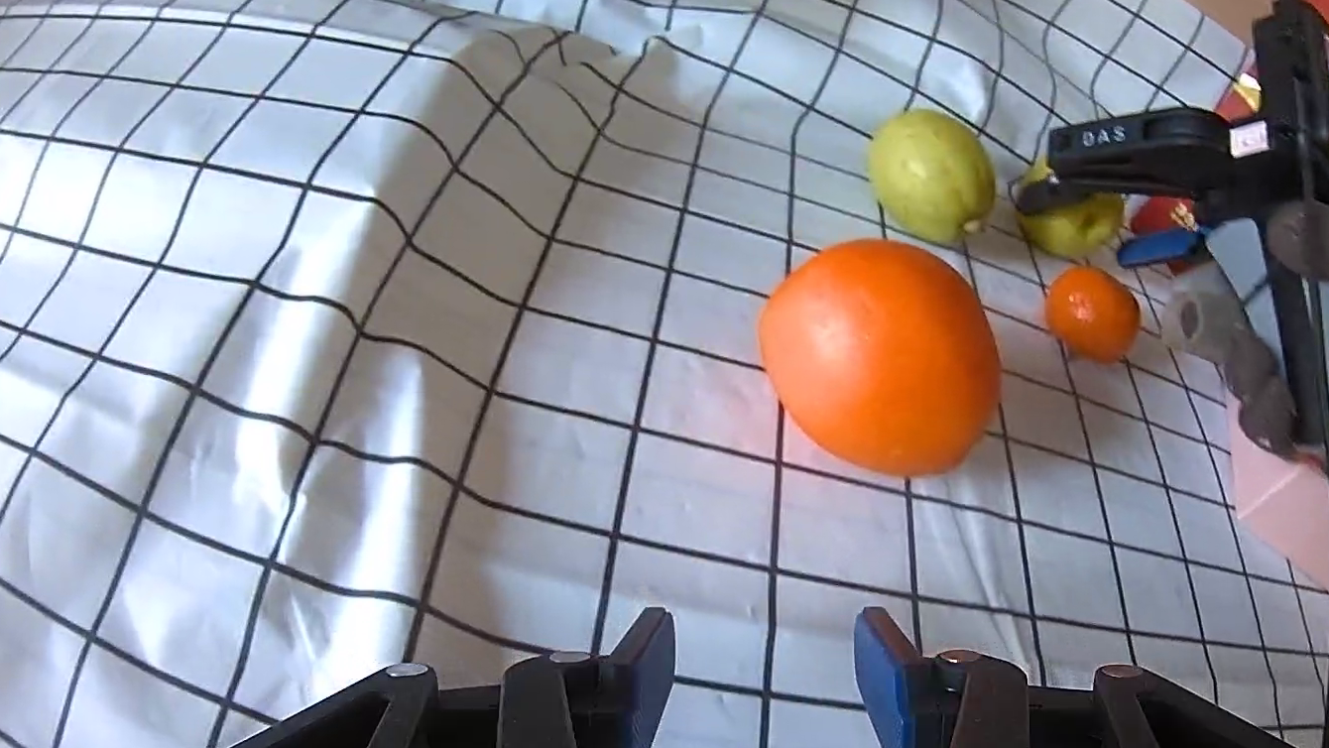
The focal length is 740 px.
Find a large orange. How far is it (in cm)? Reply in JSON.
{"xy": [877, 346], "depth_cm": 20.4}
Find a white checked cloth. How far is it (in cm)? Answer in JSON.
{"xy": [381, 239], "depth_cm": 20.6}
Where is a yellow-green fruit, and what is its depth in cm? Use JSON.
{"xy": [932, 177], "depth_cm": 31.0}
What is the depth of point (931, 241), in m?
0.337
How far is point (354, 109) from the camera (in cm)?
21.6
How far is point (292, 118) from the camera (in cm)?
20.7
